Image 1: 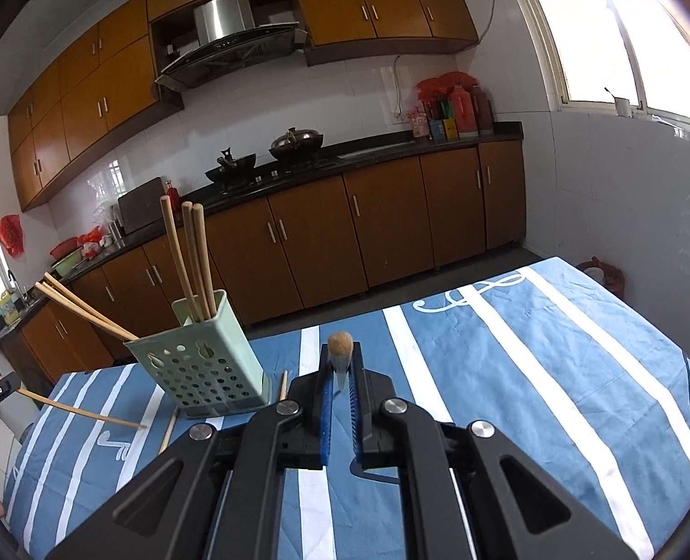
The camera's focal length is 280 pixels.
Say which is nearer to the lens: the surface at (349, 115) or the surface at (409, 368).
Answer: the surface at (409, 368)
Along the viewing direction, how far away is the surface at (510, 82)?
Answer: 1.219 meters
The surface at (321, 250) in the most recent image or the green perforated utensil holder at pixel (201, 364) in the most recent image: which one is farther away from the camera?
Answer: the surface at (321, 250) in the most recent image
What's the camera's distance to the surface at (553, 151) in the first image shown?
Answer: 1.159 meters
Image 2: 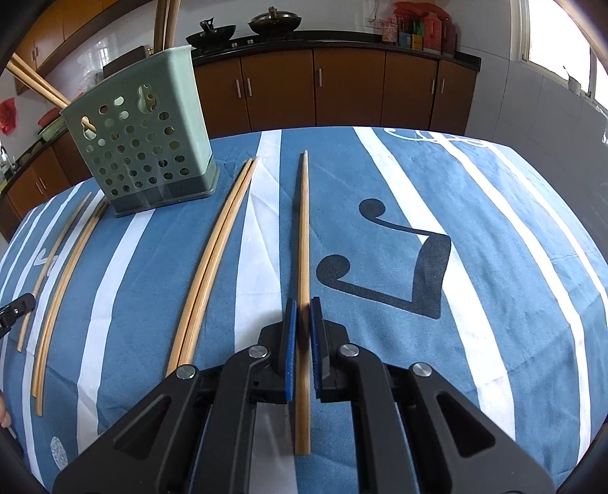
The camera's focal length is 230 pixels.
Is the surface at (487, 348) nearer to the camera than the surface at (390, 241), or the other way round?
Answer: the surface at (487, 348)
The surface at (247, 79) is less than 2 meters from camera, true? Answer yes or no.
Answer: yes
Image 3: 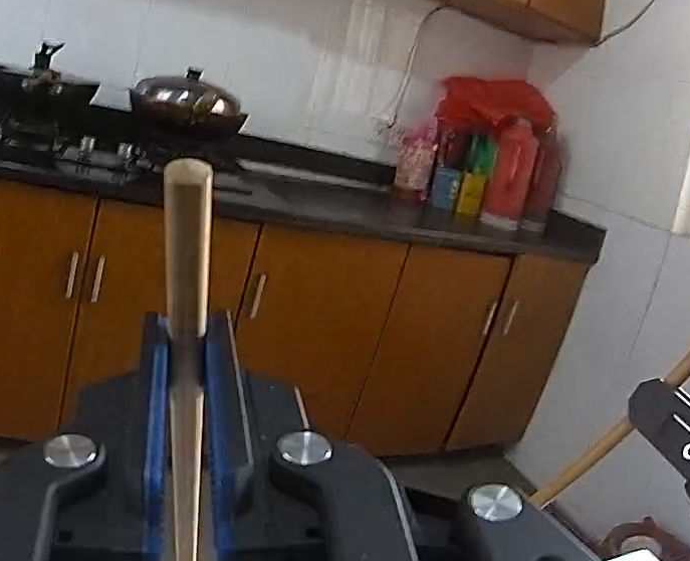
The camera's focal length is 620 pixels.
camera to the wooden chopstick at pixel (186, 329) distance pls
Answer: 0.110 meters
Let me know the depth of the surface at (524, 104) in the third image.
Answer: 2.114 meters
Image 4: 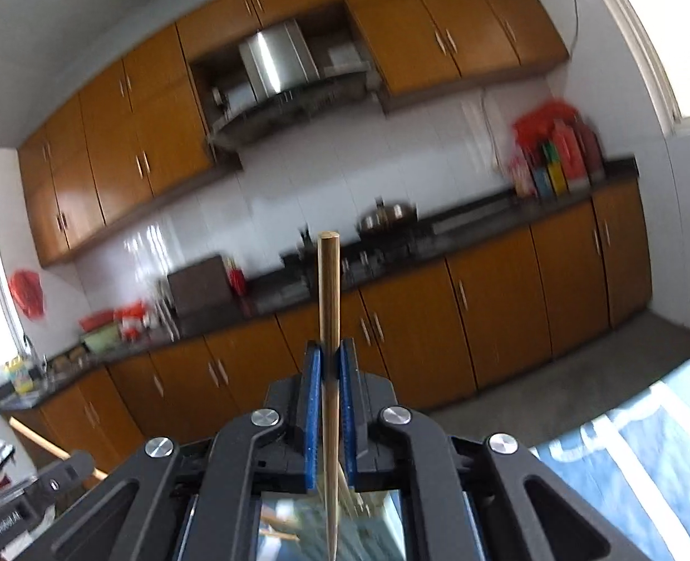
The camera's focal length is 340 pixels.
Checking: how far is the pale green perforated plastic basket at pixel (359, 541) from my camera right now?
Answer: 0.301 meters
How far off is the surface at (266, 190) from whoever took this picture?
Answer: 1.976 meters
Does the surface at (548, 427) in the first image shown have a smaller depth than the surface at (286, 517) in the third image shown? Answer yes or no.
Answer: no
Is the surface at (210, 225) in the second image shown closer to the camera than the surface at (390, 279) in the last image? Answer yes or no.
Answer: yes
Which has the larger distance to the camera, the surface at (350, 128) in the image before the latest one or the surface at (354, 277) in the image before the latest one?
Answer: the surface at (350, 128) in the image before the latest one
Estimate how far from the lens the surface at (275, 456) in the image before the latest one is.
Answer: 0.079 meters
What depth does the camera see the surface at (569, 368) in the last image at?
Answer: 1.420 meters
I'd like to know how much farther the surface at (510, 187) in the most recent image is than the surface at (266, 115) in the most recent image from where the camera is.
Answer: 0.353 meters
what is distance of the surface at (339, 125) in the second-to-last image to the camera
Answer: 2.082 meters
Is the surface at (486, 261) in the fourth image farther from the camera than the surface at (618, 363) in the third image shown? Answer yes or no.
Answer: no
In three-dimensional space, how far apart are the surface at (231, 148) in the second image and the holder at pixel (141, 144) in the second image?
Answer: 0.139 meters
